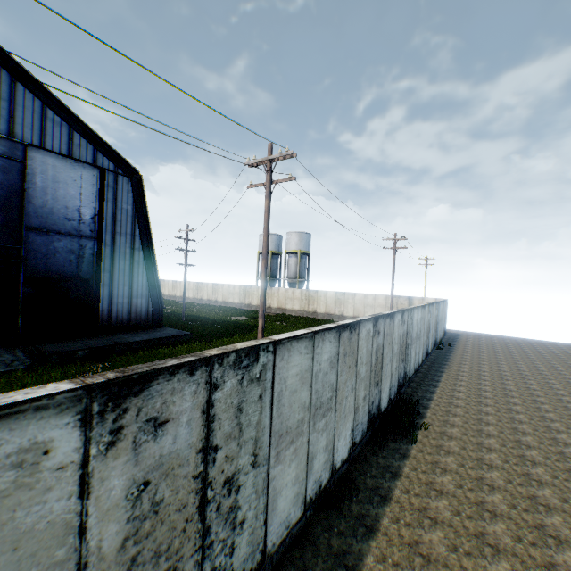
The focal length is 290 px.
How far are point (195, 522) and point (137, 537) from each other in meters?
0.74

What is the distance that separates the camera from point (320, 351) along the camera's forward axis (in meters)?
5.52

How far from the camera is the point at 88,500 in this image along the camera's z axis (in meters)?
2.26

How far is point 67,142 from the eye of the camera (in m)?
16.5

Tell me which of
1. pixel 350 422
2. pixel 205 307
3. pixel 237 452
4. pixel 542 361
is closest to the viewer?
pixel 237 452

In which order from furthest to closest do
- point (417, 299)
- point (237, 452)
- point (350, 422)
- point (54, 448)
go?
point (417, 299), point (350, 422), point (237, 452), point (54, 448)

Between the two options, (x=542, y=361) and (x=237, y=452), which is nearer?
(x=237, y=452)

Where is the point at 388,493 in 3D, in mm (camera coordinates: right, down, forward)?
(2338, 4726, 6477)

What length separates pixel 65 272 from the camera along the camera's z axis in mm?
16781

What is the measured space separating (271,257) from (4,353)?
3807 cm

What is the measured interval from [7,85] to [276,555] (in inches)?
876

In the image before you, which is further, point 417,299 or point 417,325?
point 417,299

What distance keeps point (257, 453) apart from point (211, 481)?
0.85 meters

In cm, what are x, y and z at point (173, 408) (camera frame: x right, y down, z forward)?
(-112, 123, 286)

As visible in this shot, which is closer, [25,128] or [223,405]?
[223,405]

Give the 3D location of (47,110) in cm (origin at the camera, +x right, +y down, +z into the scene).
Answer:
(-1310, -966, 1573)

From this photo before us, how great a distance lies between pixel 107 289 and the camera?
61.5ft

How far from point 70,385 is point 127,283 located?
65.4ft

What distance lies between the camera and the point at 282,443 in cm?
456

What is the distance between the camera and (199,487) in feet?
10.5

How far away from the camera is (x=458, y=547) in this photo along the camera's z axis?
5.22m

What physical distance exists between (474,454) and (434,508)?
3.07 metres

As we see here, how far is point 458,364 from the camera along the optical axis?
18141 millimetres
